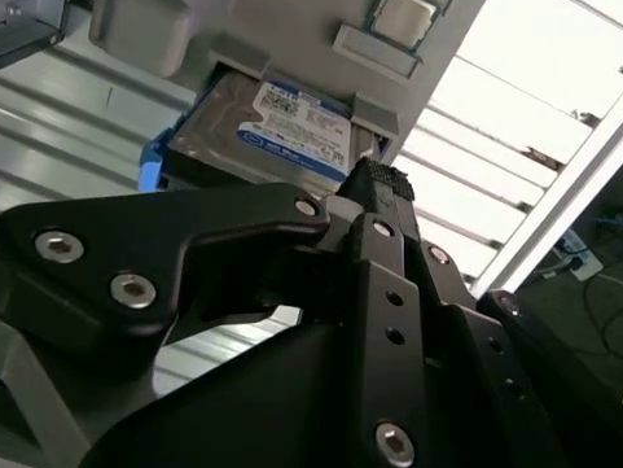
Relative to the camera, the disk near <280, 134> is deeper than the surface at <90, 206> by 0.180 m.
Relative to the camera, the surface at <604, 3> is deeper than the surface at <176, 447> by 0.244 m.
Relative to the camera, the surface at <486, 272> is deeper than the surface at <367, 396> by 0.356 m.
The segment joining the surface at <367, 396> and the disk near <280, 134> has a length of 0.211 m.
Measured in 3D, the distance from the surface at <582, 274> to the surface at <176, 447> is 1.536 m.
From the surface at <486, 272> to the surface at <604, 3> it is 0.219 m.
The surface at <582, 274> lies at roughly 1.387 m from the camera.
